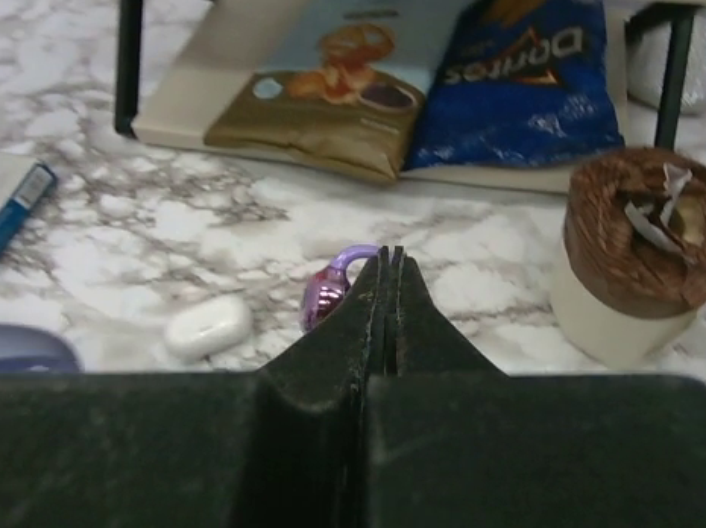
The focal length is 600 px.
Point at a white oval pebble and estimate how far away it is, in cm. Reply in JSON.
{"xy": [211, 326], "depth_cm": 44.6}
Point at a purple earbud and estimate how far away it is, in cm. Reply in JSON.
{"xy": [327, 289], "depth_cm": 14.3}
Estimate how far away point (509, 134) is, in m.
0.481
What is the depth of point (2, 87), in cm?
65.0
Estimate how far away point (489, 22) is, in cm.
59.4
